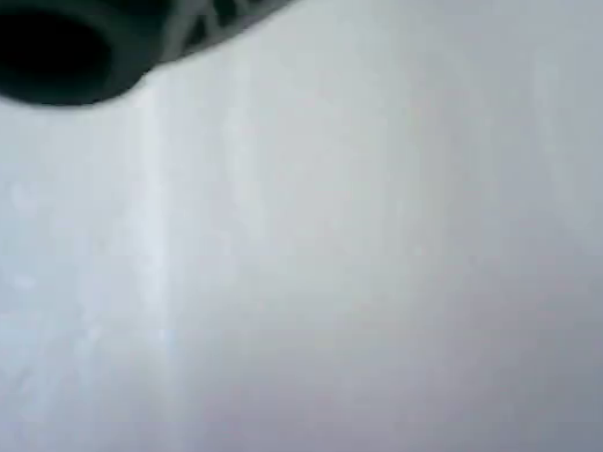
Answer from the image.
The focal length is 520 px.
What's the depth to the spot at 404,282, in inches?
8.9 inches.
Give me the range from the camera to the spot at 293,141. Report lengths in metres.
0.212 metres.
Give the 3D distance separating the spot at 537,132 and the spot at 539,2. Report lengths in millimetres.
47 millimetres.
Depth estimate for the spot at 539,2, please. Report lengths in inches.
7.4 inches.
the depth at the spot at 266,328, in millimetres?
239 millimetres.
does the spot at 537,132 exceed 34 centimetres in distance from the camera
No.
